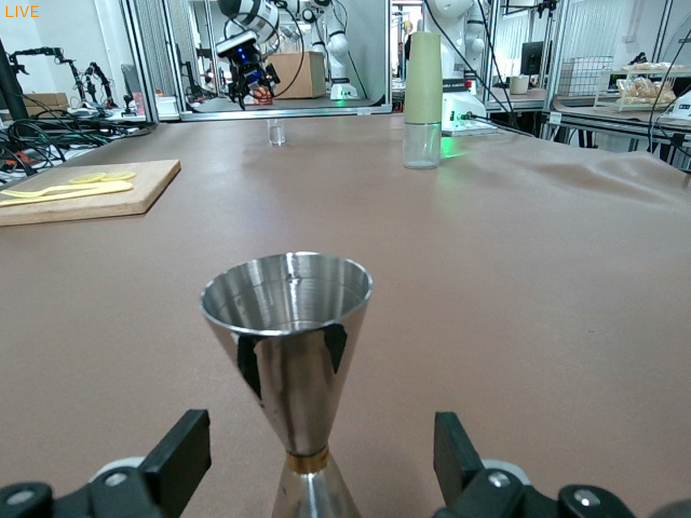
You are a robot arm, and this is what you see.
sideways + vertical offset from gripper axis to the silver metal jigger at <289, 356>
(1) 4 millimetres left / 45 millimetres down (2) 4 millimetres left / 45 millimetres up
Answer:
(2)
